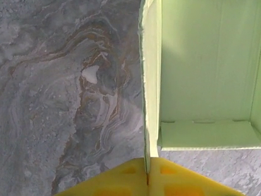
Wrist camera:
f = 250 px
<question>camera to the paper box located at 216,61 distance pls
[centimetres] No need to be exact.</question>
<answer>It's roughly 24 centimetres from the lens.</answer>
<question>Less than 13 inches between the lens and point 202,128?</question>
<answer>yes</answer>
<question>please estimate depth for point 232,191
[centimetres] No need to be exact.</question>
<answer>Close to 7 centimetres.</answer>
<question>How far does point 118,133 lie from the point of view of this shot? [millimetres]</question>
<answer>Approximately 302 millimetres.</answer>
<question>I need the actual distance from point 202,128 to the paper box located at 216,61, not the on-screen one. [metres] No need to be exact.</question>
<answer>Straight line: 0.07 metres.</answer>
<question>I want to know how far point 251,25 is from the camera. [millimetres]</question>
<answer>Its depth is about 225 millimetres.</answer>
